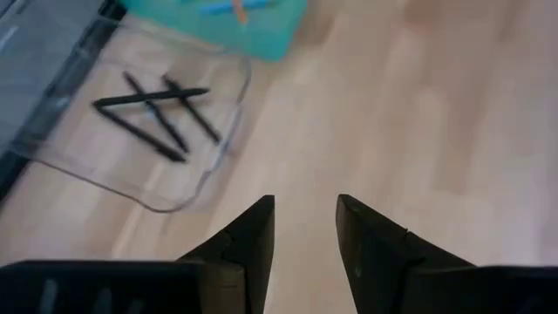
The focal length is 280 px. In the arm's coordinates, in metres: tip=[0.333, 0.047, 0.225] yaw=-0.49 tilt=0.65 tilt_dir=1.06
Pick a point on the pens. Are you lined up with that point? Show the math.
Pens: at (157, 110)
Spot straight below the gripper: (288, 235)
Error right in the picture ~ -0.162 m
Error up in the picture ~ 0.149 m
Picture right, in the arm's axes = (cos(yaw), sin(yaw)) = (cos(-0.49), sin(-0.49)) = (0.882, -0.471)
Picture up, in the arm's axes = (-sin(yaw), cos(yaw)) = (0.471, 0.882)
Move = error right * picture right + error up * picture up = -0.162 * (0.882, -0.471) + 0.149 * (0.471, 0.882) = (-0.073, 0.208) m
Goal = tip + move = (0.333, 0.047) + (-0.073, 0.208) = (0.260, 0.255) m
Distance to move = sqrt((-0.073)**2 + 0.208**2) = 0.220 m
Lined up (within 0.02 m)? 0.220 >= 0.02, so no
